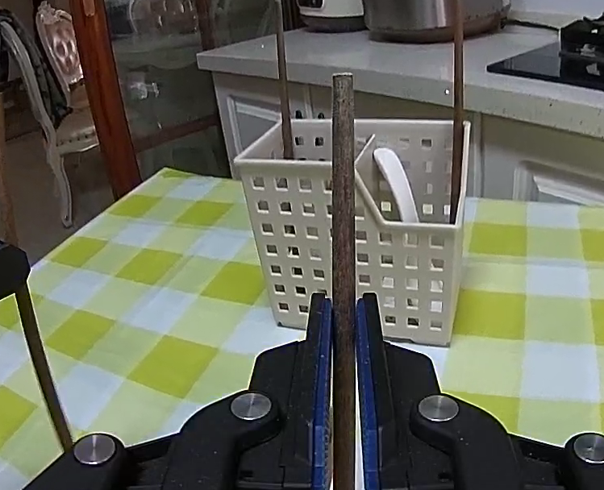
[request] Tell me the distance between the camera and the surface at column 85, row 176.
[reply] 2433 mm
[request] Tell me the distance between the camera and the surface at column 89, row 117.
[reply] 2224 mm
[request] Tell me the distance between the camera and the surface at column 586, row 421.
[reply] 269 mm
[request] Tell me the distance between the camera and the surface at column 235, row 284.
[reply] 463 mm
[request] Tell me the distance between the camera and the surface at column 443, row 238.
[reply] 304 mm
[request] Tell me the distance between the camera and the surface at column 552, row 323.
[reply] 352 mm
